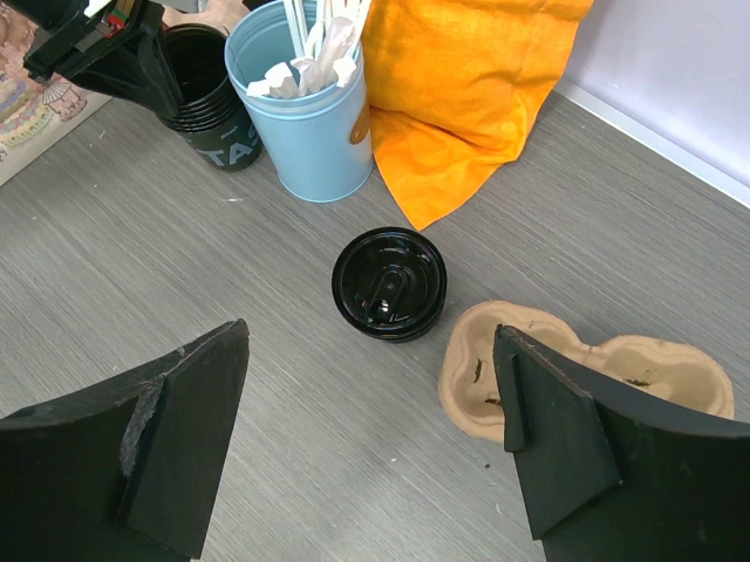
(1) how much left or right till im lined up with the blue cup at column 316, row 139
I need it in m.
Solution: 0.049 m left
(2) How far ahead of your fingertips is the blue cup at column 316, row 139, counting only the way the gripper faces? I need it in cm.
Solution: 25.6 cm
